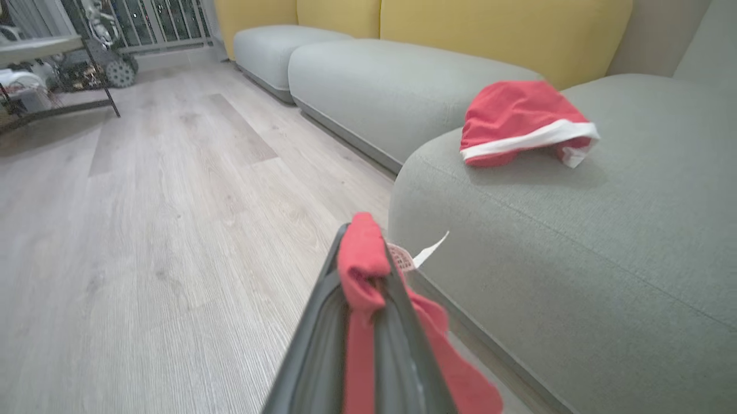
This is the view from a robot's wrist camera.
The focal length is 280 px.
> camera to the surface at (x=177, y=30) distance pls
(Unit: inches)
Roughly 121.3 in.
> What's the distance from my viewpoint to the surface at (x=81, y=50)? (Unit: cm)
Somewhere near 227.9 cm.
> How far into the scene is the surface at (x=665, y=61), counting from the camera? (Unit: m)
Its depth is about 0.939 m.
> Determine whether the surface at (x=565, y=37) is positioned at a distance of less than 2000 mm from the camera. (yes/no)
yes
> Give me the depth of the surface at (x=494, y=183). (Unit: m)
0.435 m from the camera.
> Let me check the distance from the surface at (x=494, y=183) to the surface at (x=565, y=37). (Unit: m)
It's about 0.896 m.
